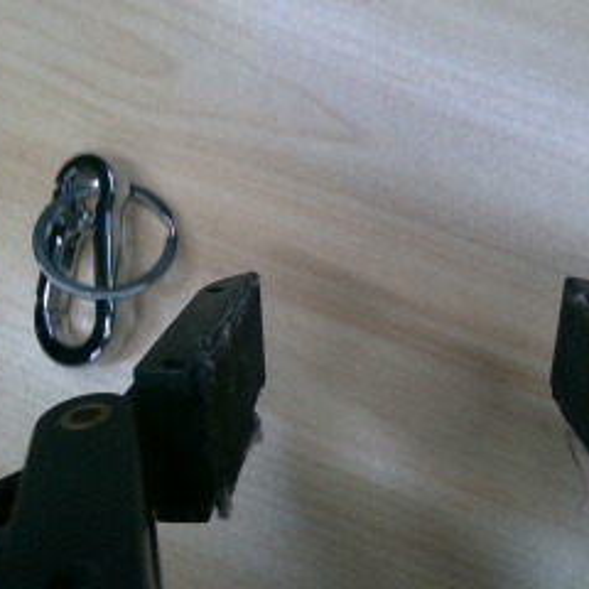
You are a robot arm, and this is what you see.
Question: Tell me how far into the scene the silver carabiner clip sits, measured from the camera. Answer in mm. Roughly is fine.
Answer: 122 millimetres or so.

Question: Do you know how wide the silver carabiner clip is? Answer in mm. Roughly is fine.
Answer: Somewhere near 26 millimetres.

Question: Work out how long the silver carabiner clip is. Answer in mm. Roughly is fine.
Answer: Somewhere around 41 millimetres.

